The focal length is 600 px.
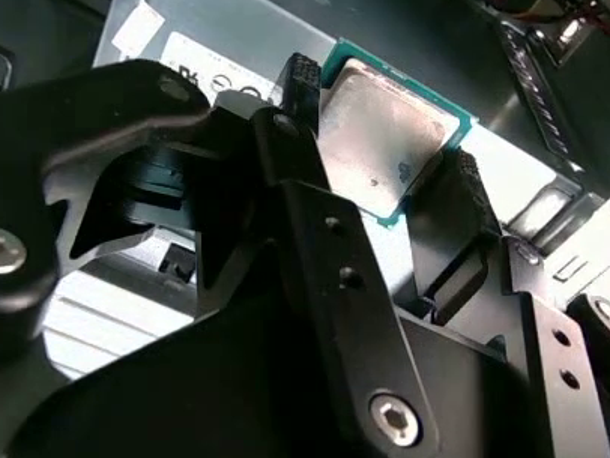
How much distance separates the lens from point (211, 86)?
16.7cm

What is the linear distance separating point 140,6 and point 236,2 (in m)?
0.025

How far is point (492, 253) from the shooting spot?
4.91 inches

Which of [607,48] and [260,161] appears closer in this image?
[260,161]

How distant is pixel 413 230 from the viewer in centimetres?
15.3

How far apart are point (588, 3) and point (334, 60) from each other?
3.86 inches

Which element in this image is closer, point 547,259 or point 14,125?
point 14,125

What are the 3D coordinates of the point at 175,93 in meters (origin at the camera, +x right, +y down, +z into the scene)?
(-0.023, -0.024, 0.110)

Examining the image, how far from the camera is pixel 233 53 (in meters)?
0.161

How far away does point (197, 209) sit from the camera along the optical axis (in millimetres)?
114

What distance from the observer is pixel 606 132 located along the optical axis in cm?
19.9

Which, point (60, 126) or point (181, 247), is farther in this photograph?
point (181, 247)

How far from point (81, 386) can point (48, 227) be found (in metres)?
0.021

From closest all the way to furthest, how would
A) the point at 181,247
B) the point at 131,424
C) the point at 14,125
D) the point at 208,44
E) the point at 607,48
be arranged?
the point at 131,424
the point at 14,125
the point at 208,44
the point at 181,247
the point at 607,48

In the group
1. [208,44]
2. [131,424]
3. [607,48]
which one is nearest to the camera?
[131,424]

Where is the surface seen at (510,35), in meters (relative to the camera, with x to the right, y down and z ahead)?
(0.094, -0.089, 0.275)

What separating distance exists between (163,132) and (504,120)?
117 millimetres

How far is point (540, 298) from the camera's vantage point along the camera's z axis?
10.7 cm

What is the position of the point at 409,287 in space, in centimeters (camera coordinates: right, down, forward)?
(3.6, 2.0, 20.3)

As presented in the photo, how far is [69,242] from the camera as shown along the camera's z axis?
9.6 cm

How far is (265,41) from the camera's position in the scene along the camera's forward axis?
158 millimetres

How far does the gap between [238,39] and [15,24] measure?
15.5 centimetres

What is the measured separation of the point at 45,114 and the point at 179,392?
49 millimetres
